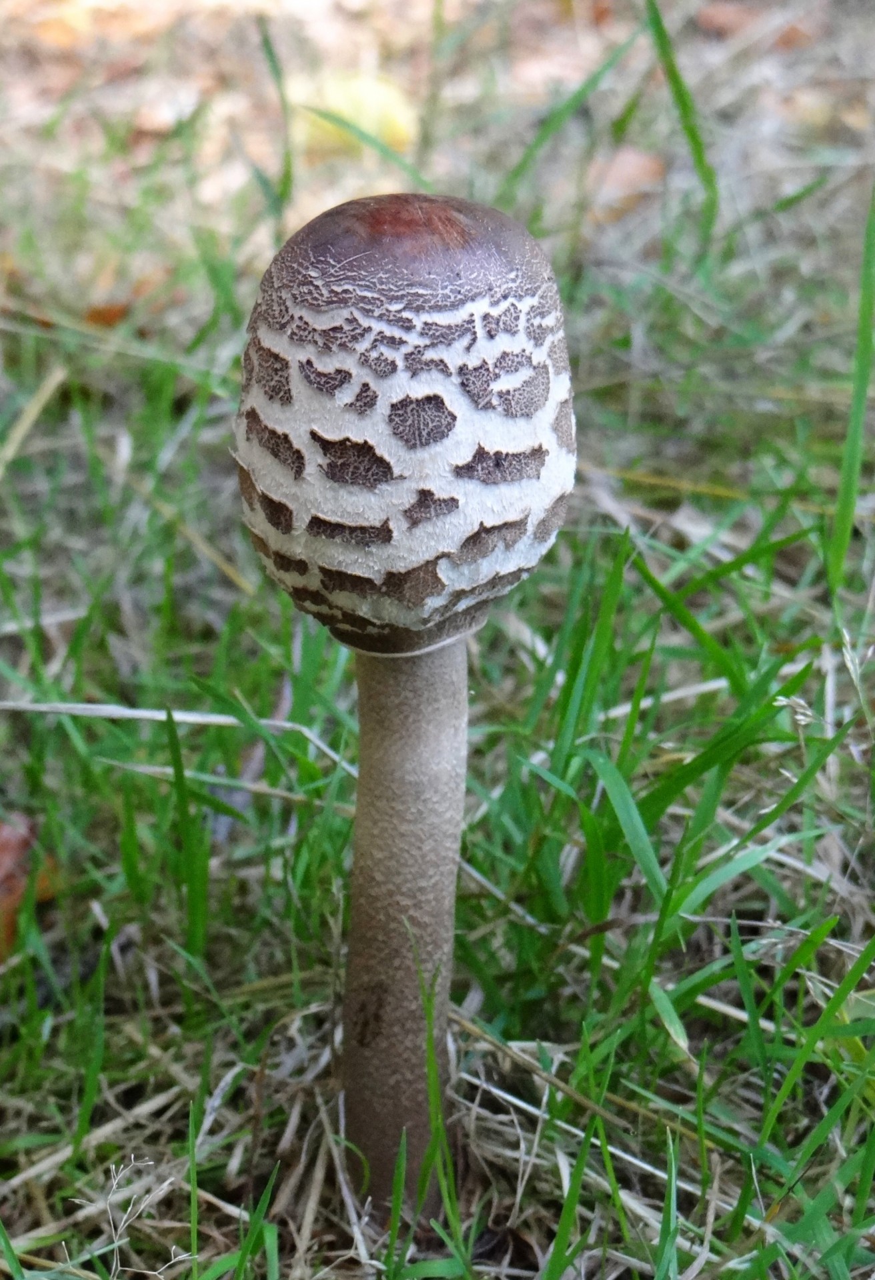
- the green grass blade located at (190, 851) vs the mushroom located at (405, 556) farther: the green grass blade
- the mushroom stem located at (401, 899) grip opening: 1.7 centimeters
- measured distance the brown fallen leaf located at (621, 182) to the mushroom located at (405, 556): 36.7 centimeters
- the green grass blade located at (190, 851) aperture needed: 0.5 centimeters
